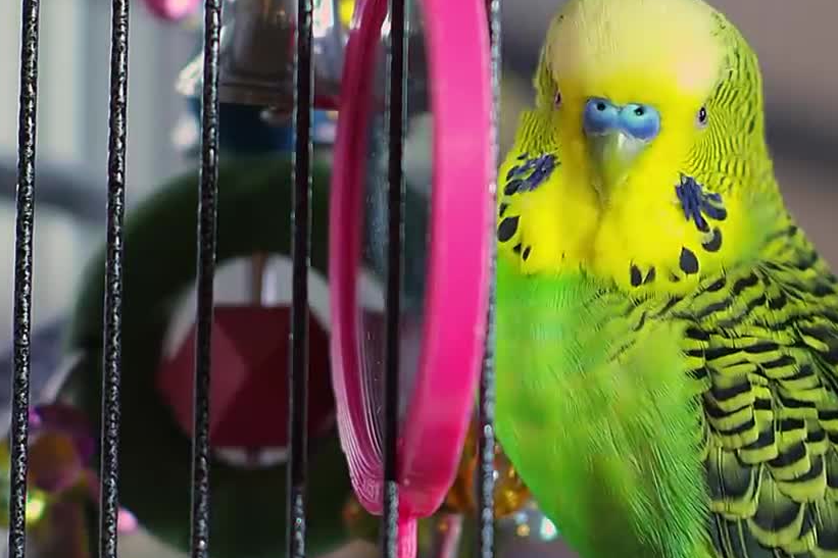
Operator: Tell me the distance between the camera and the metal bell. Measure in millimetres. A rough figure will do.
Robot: about 303 mm
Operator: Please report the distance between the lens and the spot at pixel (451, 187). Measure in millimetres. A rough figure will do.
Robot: about 226 mm
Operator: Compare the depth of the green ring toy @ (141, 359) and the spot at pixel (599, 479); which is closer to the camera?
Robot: the spot at pixel (599, 479)
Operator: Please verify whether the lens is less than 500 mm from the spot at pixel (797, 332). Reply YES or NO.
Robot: YES
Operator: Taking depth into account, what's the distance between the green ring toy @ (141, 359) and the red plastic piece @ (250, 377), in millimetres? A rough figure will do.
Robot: about 21 mm
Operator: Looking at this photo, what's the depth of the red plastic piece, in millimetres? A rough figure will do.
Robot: about 309 mm
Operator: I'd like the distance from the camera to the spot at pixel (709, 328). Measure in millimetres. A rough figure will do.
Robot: about 274 mm
